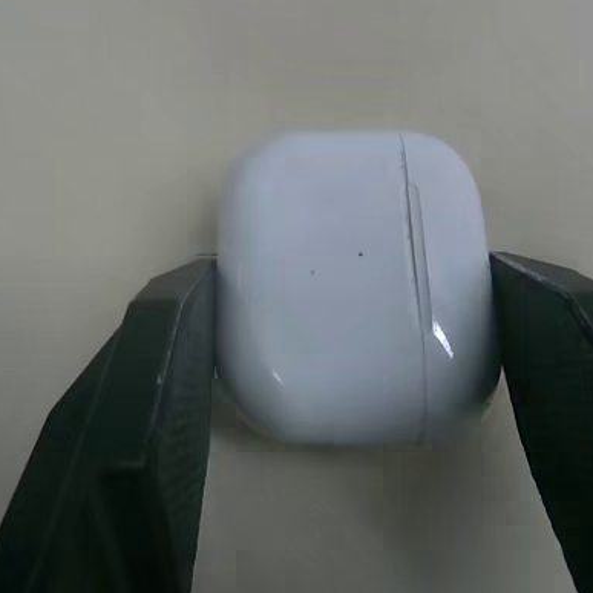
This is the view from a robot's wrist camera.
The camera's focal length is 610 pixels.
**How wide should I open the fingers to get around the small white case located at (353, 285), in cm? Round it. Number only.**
4

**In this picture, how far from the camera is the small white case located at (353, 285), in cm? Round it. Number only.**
9

